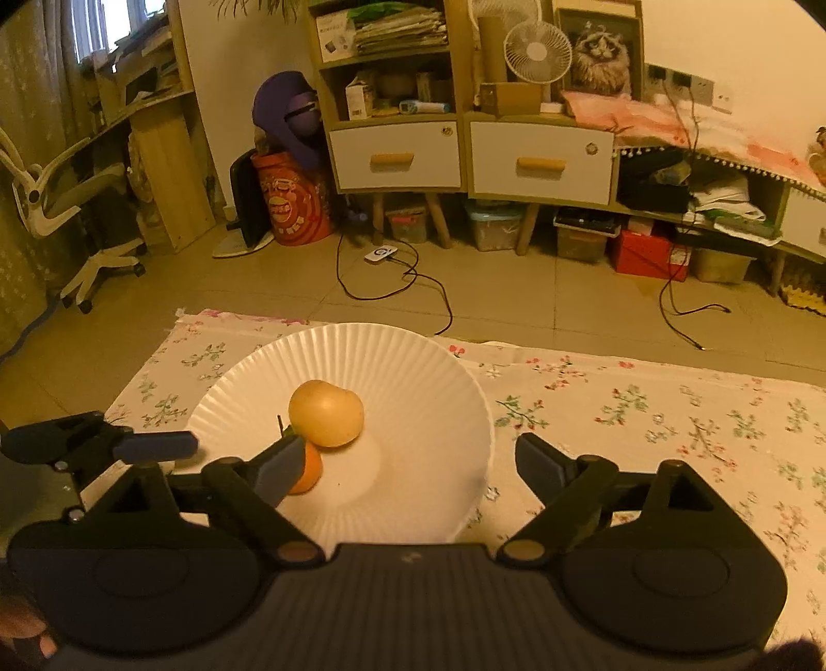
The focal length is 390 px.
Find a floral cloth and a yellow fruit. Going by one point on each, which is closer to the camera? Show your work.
Floral cloth: at (732, 443), depth ≈ 21.5 cm
Yellow fruit: at (325, 413), depth ≈ 23.7 cm
Comparison: 21.5 < 23.7
Closer to the camera: floral cloth
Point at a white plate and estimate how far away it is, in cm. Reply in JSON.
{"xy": [411, 478], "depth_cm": 23.0}
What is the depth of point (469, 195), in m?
0.979
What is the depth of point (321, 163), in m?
1.150
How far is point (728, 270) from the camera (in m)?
0.832
